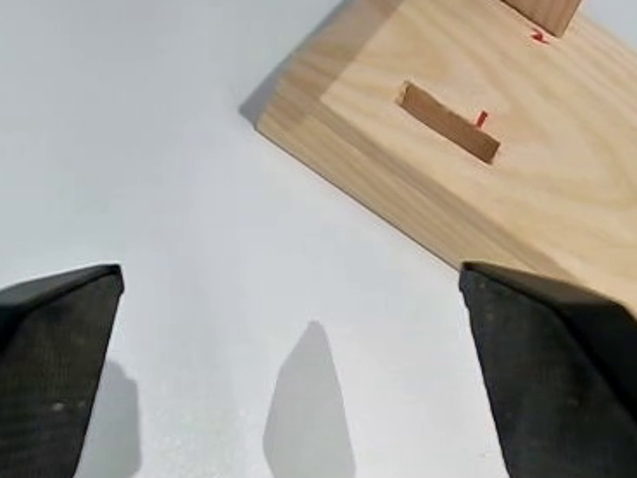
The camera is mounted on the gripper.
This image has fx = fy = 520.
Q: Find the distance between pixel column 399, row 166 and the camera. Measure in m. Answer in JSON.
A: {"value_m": 0.160}
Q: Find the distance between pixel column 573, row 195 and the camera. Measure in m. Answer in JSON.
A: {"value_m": 0.175}
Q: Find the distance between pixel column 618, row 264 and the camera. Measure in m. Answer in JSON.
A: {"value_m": 0.167}
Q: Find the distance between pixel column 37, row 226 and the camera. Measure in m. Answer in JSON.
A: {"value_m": 0.137}
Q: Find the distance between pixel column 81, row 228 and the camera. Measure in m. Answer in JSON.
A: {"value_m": 0.141}
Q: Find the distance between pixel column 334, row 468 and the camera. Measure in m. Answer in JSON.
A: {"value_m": 0.133}
